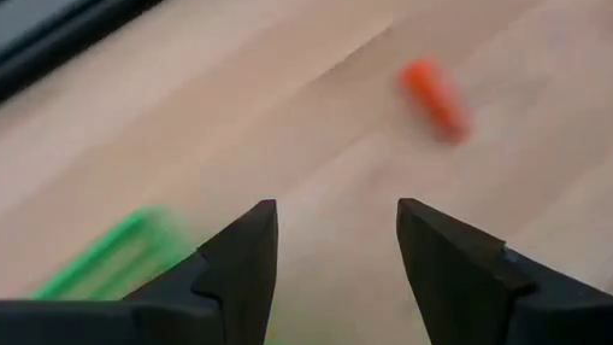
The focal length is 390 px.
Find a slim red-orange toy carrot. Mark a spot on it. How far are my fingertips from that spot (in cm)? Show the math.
Where the fingertips would meet: at (335, 223), depth ≈ 11.0 cm
Slim red-orange toy carrot: at (429, 89), depth ≈ 23.1 cm
Forward = object depth − fingertip depth = 23.1 − 11.0 = 12.1 cm
Right of the fingertips ≈ 6.7 cm
Down from the fingertips ≈ -5.7 cm
Total distance = √(forward² + right² + down²) = √(12.1² + 6.7² + (-5.7)²) = 15.0 cm
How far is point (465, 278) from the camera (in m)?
0.070
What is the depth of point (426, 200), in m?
0.214
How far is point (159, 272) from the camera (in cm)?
20.4
